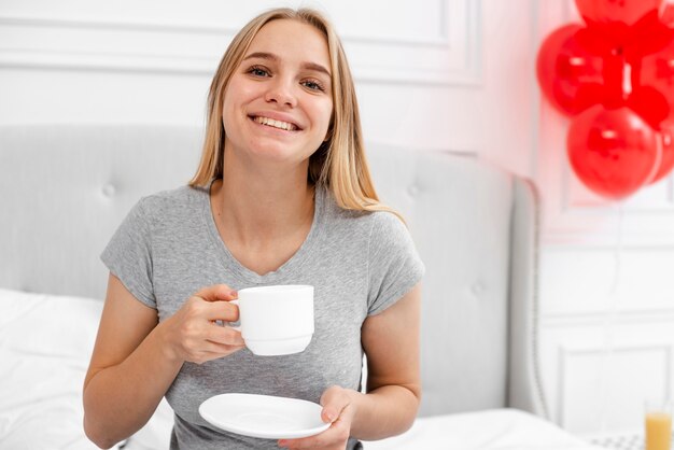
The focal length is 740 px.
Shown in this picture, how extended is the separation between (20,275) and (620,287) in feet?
5.47

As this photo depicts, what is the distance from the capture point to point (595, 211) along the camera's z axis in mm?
2195

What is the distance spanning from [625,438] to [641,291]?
44 centimetres

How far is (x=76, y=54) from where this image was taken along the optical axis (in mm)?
1717

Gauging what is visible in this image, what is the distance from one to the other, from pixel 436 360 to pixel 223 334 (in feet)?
3.56

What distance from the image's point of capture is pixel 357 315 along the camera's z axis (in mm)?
1143

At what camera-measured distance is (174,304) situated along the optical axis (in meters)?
1.10

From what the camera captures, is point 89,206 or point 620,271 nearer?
point 89,206

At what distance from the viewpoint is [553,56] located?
1947mm

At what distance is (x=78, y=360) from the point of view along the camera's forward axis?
4.63 ft

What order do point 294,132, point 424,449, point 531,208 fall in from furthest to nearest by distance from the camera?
point 531,208, point 424,449, point 294,132

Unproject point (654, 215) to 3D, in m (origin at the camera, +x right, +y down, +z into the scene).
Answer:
(0.96, -0.03, 2.26)

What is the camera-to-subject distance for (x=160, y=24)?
1.77 metres

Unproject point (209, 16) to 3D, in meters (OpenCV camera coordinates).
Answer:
(-0.31, -0.51, 1.81)

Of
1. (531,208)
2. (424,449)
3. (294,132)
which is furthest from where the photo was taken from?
(531,208)

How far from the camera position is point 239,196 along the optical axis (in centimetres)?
116

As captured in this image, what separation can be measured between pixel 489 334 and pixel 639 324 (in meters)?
0.63

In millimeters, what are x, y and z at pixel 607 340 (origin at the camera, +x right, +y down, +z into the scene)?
(801, 342, 2197)

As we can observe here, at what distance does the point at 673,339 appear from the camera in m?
2.31

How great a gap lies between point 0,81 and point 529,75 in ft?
4.49

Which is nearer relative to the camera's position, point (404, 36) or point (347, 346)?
point (347, 346)

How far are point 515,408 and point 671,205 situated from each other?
2.77 ft

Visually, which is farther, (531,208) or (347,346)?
(531,208)
